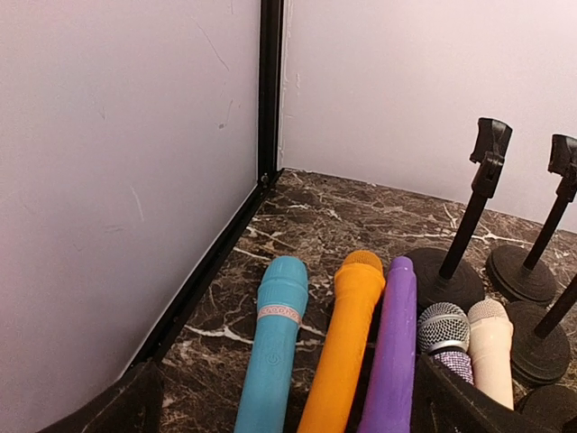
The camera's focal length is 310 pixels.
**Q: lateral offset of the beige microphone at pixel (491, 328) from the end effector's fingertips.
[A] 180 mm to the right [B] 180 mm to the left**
A

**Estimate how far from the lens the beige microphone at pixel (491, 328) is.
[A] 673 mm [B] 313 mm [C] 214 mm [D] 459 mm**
C

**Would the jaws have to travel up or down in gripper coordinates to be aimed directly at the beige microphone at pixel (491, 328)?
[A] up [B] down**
B

